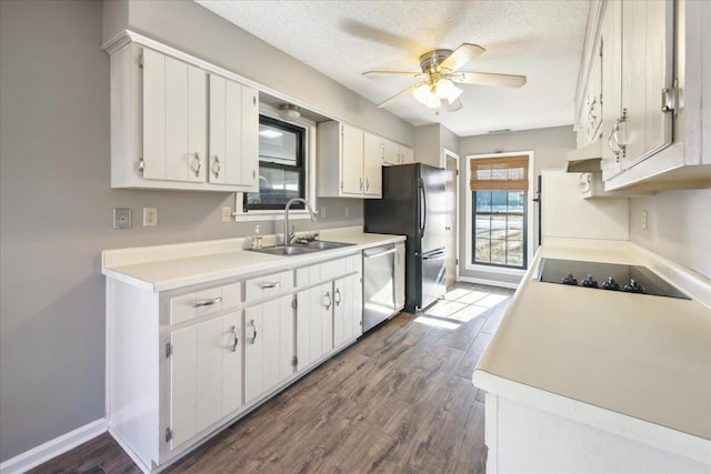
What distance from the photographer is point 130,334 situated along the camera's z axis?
1.63 meters

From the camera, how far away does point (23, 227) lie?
5.07 feet

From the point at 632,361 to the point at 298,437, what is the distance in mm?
1639

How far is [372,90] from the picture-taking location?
343 centimetres

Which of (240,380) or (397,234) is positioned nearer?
(240,380)

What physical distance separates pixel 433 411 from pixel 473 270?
3.83 meters

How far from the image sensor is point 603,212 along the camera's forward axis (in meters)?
2.82

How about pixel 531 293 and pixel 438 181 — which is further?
pixel 438 181

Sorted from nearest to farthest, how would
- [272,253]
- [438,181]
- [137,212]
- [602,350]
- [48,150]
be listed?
[602,350]
[48,150]
[137,212]
[272,253]
[438,181]

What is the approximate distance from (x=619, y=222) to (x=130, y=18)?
379 centimetres

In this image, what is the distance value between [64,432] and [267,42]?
9.25 ft

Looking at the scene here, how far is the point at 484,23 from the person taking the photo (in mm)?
2215

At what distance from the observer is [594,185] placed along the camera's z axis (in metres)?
2.25

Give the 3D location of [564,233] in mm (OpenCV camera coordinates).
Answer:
(2025, -32, 3033)

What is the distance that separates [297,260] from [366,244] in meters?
0.99

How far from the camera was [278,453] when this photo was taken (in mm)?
1648

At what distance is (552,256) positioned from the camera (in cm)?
237

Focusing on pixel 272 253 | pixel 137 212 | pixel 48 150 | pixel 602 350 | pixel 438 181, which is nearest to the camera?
pixel 602 350

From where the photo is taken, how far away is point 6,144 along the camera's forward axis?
4.90 feet

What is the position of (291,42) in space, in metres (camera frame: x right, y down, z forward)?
(-0.50, -1.53, 2.47)

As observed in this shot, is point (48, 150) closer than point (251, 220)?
Yes

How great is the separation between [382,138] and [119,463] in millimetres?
3706

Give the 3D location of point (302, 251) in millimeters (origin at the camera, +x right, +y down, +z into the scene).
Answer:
(-448, 123, 2664)
